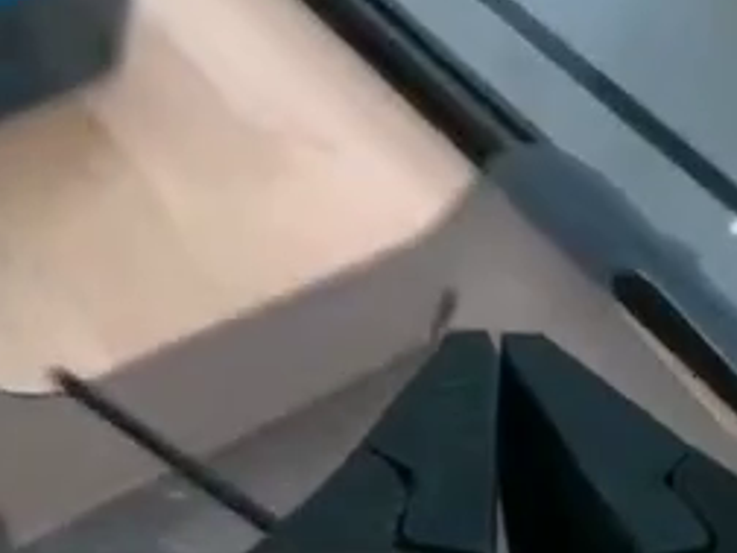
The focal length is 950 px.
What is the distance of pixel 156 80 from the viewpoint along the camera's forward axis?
1.193 feet

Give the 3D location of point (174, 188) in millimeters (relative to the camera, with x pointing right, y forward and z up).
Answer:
(-68, 333, 31)

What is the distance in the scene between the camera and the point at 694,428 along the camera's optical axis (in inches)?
10.41

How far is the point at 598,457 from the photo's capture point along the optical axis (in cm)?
7.3

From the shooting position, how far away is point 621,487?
0.224 feet

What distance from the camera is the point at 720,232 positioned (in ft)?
5.386

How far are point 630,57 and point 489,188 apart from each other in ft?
5.743

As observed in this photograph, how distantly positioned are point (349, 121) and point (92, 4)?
0.106m

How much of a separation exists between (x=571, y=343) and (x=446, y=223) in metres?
0.056

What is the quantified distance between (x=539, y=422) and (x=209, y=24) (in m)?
0.338

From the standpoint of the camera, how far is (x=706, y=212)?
5.455ft

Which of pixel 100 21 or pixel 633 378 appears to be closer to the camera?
pixel 633 378

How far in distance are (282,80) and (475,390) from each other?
1.006 feet

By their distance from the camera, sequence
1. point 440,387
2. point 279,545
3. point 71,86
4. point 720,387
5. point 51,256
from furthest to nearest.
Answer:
point 71,86
point 51,256
point 720,387
point 440,387
point 279,545

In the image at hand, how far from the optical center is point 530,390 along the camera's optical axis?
8.7cm

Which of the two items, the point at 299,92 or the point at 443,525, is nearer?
the point at 443,525

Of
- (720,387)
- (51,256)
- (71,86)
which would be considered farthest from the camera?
(71,86)

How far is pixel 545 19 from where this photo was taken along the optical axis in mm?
1901

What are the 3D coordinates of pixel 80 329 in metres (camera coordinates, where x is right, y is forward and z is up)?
(-0.088, 0.293, -0.016)

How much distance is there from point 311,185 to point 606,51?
1672mm

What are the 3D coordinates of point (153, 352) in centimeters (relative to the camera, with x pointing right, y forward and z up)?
(-6.5, 29.2, -2.3)

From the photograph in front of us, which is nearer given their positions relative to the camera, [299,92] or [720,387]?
[720,387]

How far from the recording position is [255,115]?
363 mm
